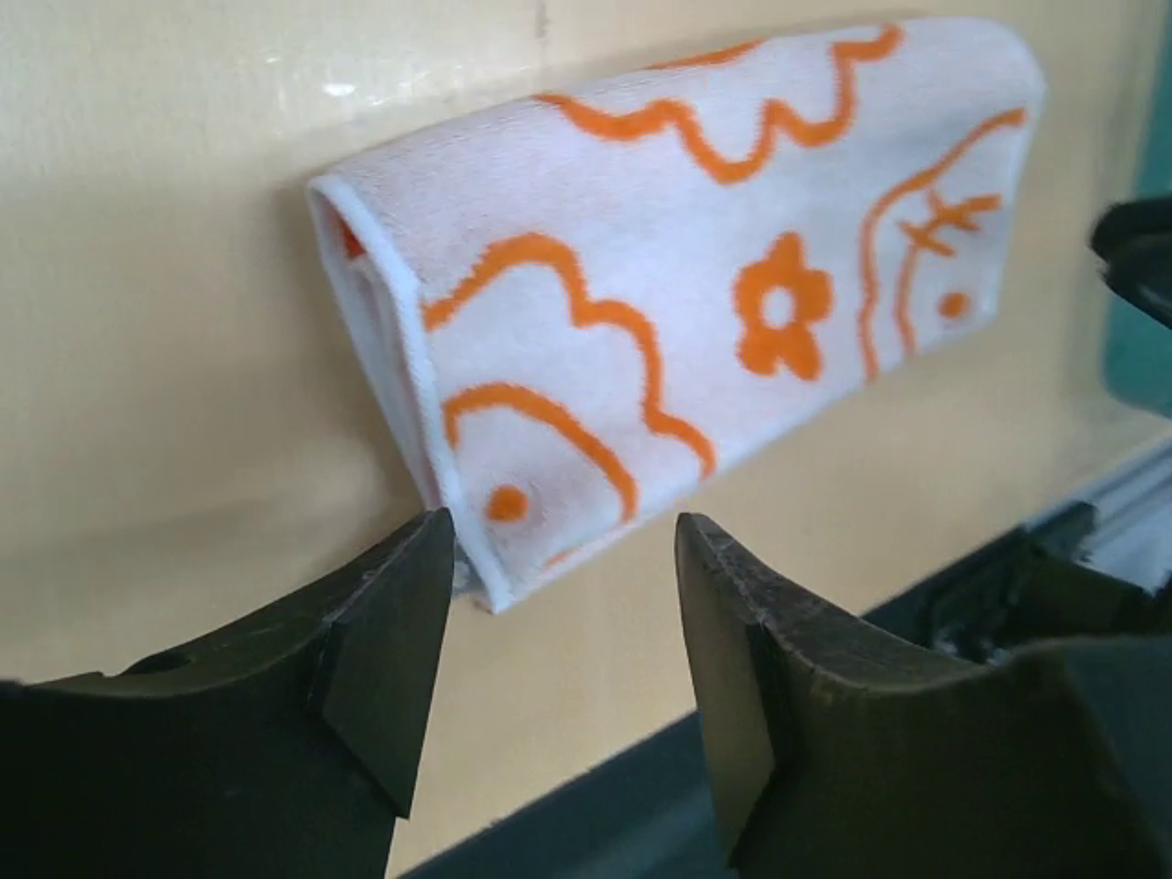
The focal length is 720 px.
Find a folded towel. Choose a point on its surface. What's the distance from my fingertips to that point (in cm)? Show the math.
Where the fingertips would meet: pixel (562, 528), depth ~ 14.9 cm
Folded towel: pixel (733, 275), depth ~ 21.7 cm
Ahead = object depth - fingertip depth = 21.7 - 14.9 = 6.8 cm
Right of the fingertips ~ 4.9 cm
Down from the fingertips ~ -6.9 cm
Distance = sqrt(ahead**2 + right**2 + down**2) = sqrt(6.8**2 + 4.9**2 + (-6.9)**2) = 10.9 cm
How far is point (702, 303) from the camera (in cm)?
21.3
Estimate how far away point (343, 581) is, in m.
0.10
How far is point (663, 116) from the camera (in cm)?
18.7
